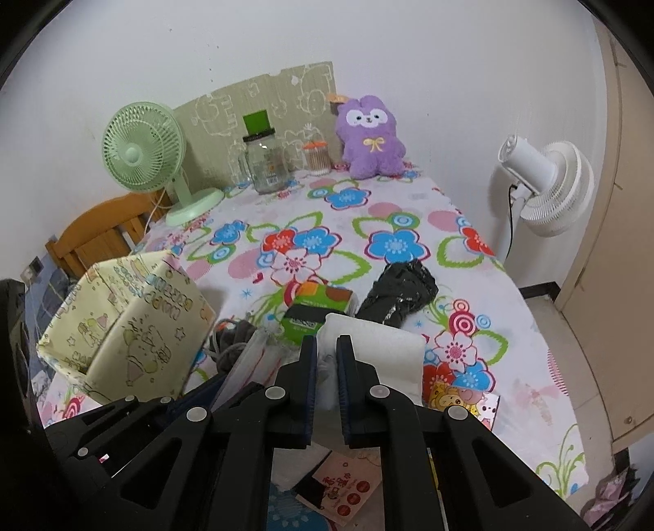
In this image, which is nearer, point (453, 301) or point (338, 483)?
point (338, 483)

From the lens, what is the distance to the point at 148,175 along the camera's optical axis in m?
0.407

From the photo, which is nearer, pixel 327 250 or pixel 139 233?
pixel 327 250

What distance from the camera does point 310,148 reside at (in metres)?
0.502

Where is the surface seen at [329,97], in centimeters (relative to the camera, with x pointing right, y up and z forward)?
(1.2, 44.6, 49.6)

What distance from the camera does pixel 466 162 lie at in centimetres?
59.3

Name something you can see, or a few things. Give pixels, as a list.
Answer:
- white folded cloth (380,351)

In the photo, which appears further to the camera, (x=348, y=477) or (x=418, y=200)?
(x=418, y=200)

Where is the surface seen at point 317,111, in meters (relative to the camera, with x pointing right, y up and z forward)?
(-0.018, 0.423, 0.530)

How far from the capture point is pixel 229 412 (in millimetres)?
71

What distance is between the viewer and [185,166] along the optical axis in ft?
1.996

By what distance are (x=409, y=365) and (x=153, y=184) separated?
588 millimetres

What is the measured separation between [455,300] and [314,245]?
19.7 cm

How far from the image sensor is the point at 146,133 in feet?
1.119

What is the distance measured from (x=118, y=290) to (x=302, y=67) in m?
0.609

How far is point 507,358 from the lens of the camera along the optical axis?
0.170m

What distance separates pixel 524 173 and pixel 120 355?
784 mm

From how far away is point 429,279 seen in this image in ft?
0.755
